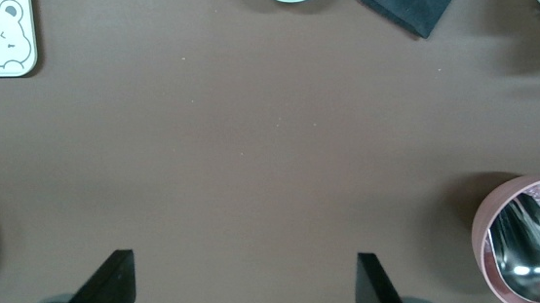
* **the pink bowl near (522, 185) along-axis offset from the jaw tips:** 301 millimetres.
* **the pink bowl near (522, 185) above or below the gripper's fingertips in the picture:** Above.
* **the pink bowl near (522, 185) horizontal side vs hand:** Right.
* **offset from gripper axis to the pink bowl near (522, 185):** Right: 329 millimetres; down: 53 millimetres.
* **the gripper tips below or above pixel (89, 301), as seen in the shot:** Above.
